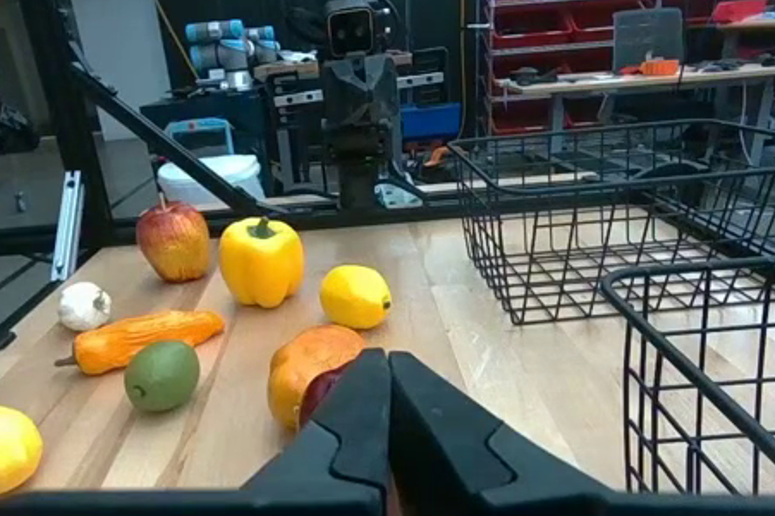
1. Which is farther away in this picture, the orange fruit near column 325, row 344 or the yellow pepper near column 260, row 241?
The more distant is the yellow pepper.
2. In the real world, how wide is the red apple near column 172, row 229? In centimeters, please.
Around 7 cm across.
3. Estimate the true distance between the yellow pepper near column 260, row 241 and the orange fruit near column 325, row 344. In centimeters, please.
Looks like 18 cm.
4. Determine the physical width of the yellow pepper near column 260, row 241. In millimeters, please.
Maybe 77 mm.
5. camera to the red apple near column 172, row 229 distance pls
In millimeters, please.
Roughly 583 mm from the viewpoint.
